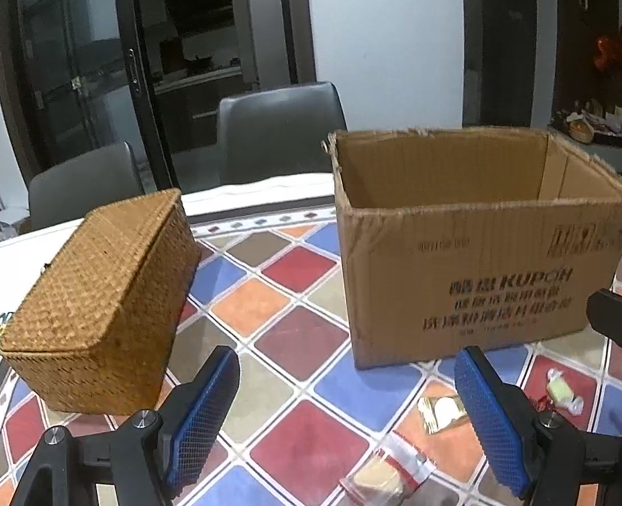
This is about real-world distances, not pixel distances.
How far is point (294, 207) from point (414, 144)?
0.838 feet

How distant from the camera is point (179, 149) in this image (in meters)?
3.235

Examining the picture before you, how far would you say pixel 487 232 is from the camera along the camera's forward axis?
0.183 m

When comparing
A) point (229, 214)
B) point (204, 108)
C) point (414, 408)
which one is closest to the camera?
point (414, 408)

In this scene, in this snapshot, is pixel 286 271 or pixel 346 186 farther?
pixel 286 271

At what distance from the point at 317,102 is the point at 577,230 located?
2.951ft

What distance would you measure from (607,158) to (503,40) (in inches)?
60.36

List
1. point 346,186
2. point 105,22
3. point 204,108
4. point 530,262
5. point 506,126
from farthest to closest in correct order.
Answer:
point 204,108 > point 506,126 > point 105,22 > point 346,186 > point 530,262

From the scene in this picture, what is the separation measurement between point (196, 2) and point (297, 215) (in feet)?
10.969

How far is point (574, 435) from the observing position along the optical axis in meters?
0.056

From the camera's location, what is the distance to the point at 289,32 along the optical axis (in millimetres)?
1099

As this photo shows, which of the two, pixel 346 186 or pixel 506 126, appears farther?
pixel 506 126

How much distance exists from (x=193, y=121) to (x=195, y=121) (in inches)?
0.95

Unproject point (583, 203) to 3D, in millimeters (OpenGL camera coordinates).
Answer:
(172, 33, -166)

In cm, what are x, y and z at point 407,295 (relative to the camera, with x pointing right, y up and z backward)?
(6.2, -2.7, -21.5)

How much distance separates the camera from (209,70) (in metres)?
3.010

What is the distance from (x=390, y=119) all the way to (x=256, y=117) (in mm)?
602

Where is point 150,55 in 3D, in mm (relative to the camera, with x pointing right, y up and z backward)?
(-1779, 2099, -2949)

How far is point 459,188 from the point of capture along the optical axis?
321 mm

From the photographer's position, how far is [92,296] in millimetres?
253

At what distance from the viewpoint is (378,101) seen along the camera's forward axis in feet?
4.062

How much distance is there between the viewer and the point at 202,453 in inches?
3.15

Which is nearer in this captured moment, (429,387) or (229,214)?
(429,387)
